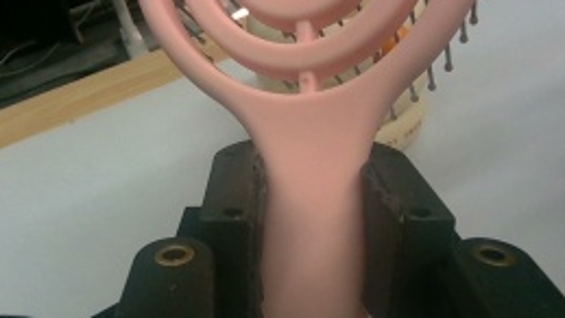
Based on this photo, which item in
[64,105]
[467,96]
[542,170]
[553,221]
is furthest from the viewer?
[64,105]

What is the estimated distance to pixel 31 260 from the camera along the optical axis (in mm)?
272

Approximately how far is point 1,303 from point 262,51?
24.5 cm

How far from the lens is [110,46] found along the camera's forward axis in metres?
1.740

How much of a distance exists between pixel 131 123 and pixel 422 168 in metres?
0.212

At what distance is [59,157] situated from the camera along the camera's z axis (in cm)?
33.8

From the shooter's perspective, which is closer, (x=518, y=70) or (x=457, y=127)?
(x=457, y=127)

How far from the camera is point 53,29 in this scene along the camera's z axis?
1.587 m

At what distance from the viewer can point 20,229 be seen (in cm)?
29.1

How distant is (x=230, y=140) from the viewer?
0.327 metres

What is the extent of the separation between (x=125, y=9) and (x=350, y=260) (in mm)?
1717

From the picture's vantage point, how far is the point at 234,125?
33.7cm

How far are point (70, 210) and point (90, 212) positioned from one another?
15 mm

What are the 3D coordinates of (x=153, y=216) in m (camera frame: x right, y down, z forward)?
(-0.079, 0.035, 0.285)

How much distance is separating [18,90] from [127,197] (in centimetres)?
157.1

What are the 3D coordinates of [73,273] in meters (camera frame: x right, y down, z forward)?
(-0.119, 0.065, 0.262)

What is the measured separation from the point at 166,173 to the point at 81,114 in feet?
0.473

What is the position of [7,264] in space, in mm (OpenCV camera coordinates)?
(-163, 63, 272)

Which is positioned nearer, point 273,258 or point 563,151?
point 273,258

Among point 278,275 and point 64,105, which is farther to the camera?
point 64,105

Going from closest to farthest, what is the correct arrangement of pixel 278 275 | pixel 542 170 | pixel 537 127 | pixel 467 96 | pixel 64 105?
pixel 278 275 < pixel 542 170 < pixel 537 127 < pixel 467 96 < pixel 64 105

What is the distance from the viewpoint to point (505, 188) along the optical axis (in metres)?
0.268

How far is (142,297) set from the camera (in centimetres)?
6.3
